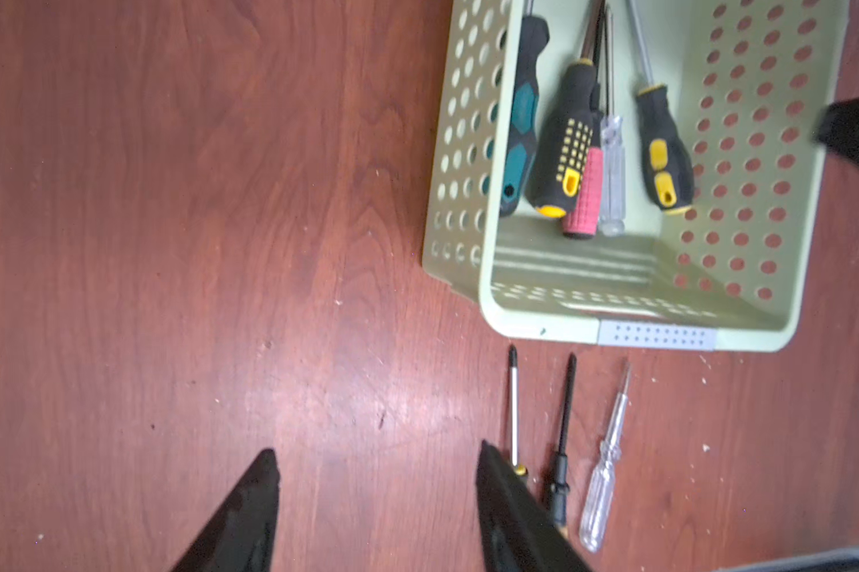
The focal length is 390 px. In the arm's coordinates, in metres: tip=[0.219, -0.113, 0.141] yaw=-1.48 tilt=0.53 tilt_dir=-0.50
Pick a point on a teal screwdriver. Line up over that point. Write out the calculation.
Teal screwdriver: pixel (536, 30)
Going straight down, the gripper lands at: (312, 322)
Offset right in the image ≈ 0.125 m
Offset up in the image ≈ 0.156 m
Image right, in the arm's axes = (cos(yaw), sin(yaw)) = (cos(-1.48), sin(-1.48)) = (0.091, -0.996)
Image up, in the arm's axes = (-sin(yaw), cos(yaw)) = (0.996, 0.091)
Move = offset right × image right + offset up × image up = 0.125 × (0.091, -0.996) + 0.156 × (0.996, 0.091) = (0.167, -0.110) m
New position = tip + move = (0.219, -0.113) + (0.167, -0.110) = (0.386, -0.223) m
Distance to move = √(0.167² + (-0.110)²) = 0.200 m
Lined up already (within 0.02 m)? 0.200 ≥ 0.02, so no
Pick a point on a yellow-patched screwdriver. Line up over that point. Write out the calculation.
Yellow-patched screwdriver: pixel (666, 161)
Going straight down, the gripper lands at: (312, 322)
Offset right in the image ≈ 0.240 m
Offset up in the image ≈ 0.093 m
Image right, in the arm's axes = (cos(yaw), sin(yaw)) = (cos(-1.48), sin(-1.48)) = (0.091, -0.996)
Image up, in the arm's axes = (-sin(yaw), cos(yaw)) = (0.996, 0.091)
Move = offset right × image right + offset up × image up = 0.240 × (0.091, -0.996) + 0.093 × (0.996, 0.091) = (0.114, -0.231) m
New position = tip + move = (0.219, -0.113) + (0.114, -0.231) = (0.333, -0.344) m
Distance to move = √(0.114² + (-0.231)²) = 0.258 m
Lined up already (within 0.02 m)? 0.258 ≥ 0.02, so no
